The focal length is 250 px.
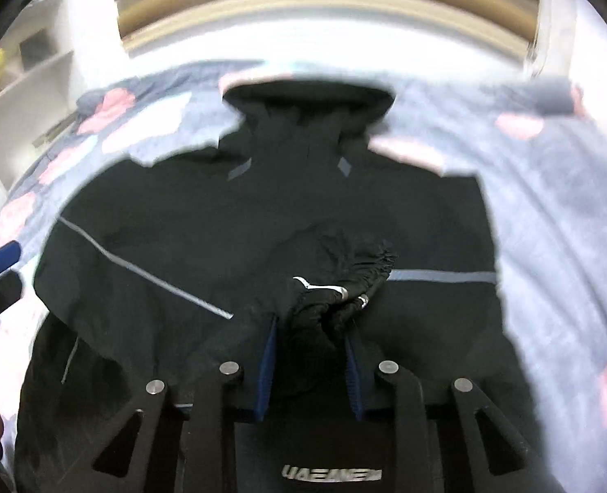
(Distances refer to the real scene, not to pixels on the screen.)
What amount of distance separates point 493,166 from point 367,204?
0.295 metres

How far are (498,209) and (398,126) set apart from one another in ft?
0.766

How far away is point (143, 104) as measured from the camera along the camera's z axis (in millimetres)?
591

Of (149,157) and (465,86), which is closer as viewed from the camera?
(149,157)

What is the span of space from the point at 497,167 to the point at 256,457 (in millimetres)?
501

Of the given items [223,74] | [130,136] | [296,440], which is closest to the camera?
[296,440]

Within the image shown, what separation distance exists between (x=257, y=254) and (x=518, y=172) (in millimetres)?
453

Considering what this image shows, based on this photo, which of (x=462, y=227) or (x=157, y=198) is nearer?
(x=462, y=227)

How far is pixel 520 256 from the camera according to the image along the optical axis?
0.226 m

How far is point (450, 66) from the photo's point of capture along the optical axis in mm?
522

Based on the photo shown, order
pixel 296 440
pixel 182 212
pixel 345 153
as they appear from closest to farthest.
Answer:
pixel 296 440
pixel 182 212
pixel 345 153

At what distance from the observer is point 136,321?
0.174 metres

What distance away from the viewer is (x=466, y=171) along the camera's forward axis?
322 mm

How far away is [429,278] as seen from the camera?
0.188 m

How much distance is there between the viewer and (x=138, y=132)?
44.4 centimetres

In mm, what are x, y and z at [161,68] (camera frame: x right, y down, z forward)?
(-501, -628, 614)

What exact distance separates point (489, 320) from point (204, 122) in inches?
21.61

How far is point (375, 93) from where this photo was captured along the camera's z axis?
1.092 feet

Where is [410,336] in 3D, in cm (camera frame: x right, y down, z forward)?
(7.7, 6.5, 16.3)

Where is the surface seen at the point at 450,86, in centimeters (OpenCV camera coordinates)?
(38.9, -43.4, 48.8)

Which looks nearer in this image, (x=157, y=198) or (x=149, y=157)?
(x=157, y=198)

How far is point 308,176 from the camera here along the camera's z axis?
10.77 inches

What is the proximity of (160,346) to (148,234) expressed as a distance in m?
0.121
